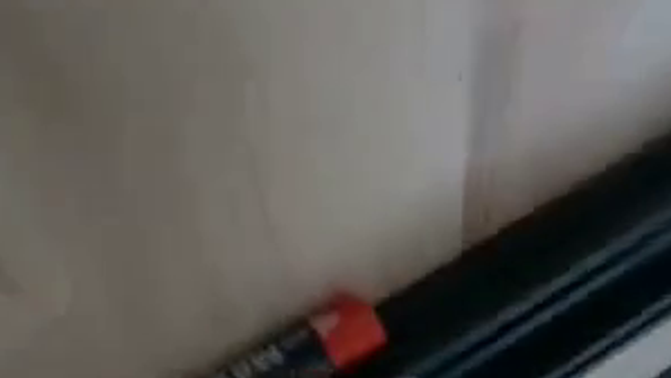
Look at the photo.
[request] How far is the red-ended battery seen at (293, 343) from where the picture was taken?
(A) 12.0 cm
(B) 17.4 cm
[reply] B
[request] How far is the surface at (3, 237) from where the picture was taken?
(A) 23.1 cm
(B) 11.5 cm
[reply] B
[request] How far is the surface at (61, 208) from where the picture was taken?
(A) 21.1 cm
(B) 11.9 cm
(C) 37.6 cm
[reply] B
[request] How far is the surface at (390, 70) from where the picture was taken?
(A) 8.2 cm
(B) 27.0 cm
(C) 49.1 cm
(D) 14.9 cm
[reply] D
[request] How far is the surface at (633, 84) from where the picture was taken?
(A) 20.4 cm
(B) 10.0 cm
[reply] A
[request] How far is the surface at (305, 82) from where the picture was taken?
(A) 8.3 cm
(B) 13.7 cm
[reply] B
